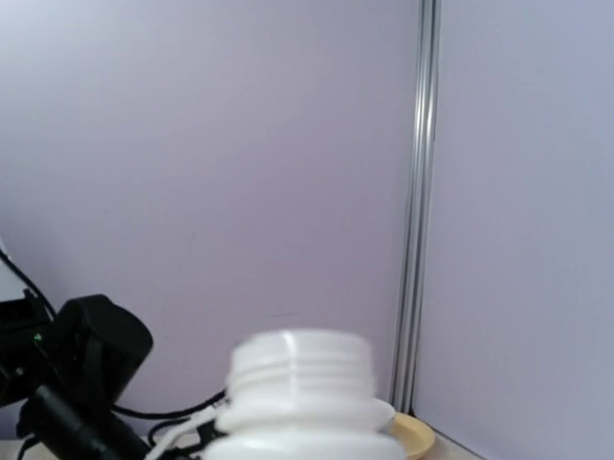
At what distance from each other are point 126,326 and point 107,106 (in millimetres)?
472

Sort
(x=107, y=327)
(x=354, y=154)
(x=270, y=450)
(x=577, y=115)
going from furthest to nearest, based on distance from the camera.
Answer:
(x=354, y=154), (x=577, y=115), (x=107, y=327), (x=270, y=450)

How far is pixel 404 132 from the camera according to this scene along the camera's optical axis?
38.64 inches

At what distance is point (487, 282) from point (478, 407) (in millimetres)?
204

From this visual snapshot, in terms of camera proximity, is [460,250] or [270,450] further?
[460,250]

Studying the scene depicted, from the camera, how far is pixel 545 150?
0.740 m

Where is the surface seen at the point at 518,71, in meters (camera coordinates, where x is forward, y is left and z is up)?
(0.787, -0.330, 0.246)

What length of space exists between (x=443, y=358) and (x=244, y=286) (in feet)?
1.217

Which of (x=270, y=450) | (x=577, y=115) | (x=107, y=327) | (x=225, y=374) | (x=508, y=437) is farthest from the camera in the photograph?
(x=225, y=374)

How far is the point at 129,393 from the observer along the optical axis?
31.02 inches

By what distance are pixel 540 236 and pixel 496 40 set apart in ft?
1.100

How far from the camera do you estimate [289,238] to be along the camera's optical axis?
89.0cm

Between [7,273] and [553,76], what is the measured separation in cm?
73.2

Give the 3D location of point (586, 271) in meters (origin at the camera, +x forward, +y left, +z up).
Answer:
(0.666, -0.370, -0.055)

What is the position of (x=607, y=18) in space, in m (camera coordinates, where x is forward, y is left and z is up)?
(0.637, -0.402, 0.282)

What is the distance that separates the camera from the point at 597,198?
655 millimetres

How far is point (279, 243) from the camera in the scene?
883 millimetres

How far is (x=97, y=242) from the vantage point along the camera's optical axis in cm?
75.6

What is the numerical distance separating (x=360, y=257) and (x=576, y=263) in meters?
0.383

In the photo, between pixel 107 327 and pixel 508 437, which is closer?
pixel 107 327

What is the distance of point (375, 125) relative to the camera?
952 mm

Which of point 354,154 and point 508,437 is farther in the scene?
point 354,154

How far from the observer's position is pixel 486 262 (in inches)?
33.04
